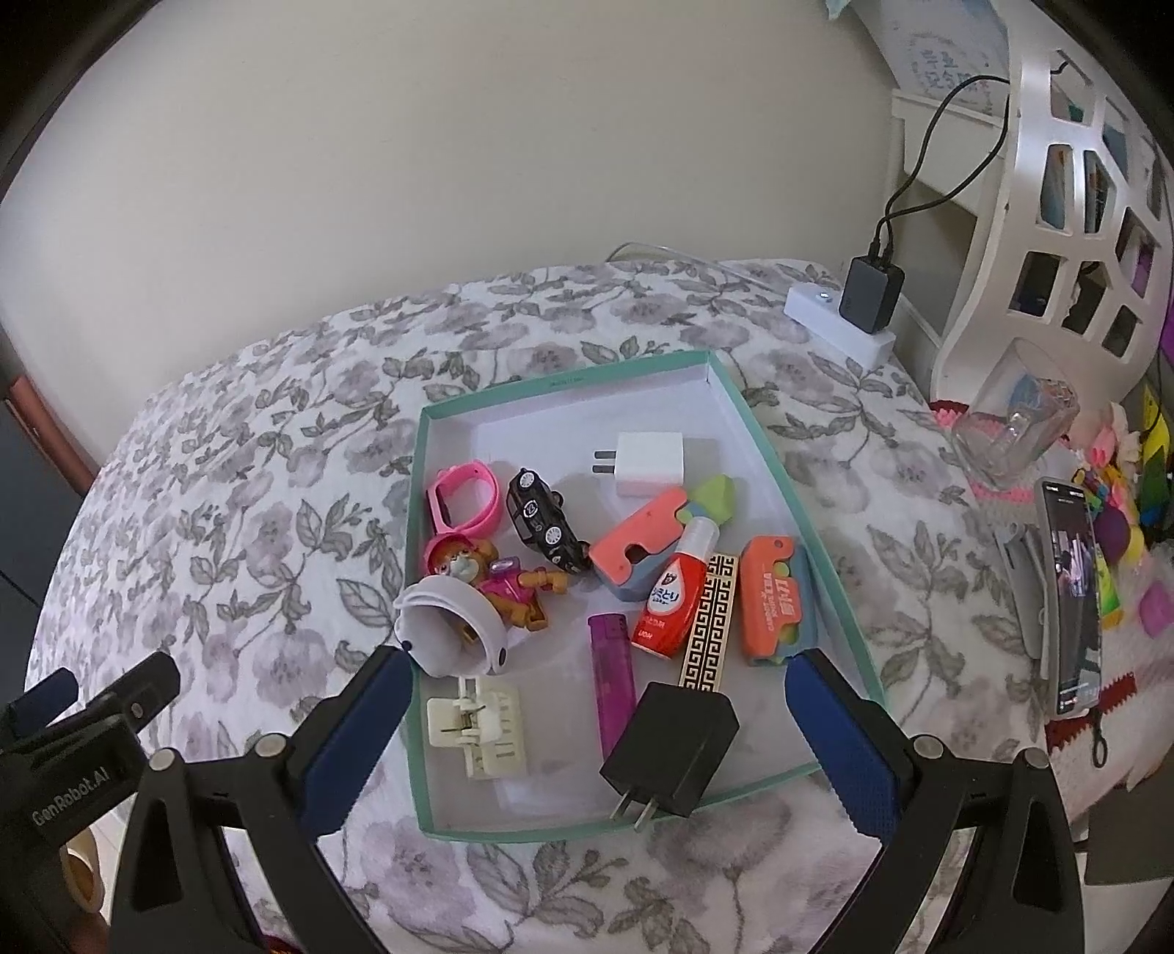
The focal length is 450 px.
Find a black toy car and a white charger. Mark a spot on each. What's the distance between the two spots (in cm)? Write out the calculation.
Black toy car: at (536, 508), depth ≈ 26.2 cm
White charger: at (650, 459), depth ≈ 28.1 cm
Gap in the image plane ≈ 7.6 cm
Depth gap = 28.1 - 26.2 = 1.9 cm
Straight-line distance = √(gap in the image plane² + depth gap²) = √(7.6² + 1.9²) = 7.8 cm
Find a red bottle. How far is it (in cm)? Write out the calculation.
Pixel: (662, 630)
Edge pixels: (652, 653), (711, 519)
Size in pixels = √((711 - 652)² + (653 - 519)²) = 146 px
Actual size ≈ 7.8 cm
Distance from the camera = focal length · actual size / size in pixels = 450 · 7.8 / 146 = 24.0 cm
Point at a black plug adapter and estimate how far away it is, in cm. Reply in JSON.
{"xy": [874, 282], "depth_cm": 30.7}
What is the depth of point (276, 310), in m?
0.553
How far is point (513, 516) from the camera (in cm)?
27.4
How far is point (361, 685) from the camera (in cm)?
8.4
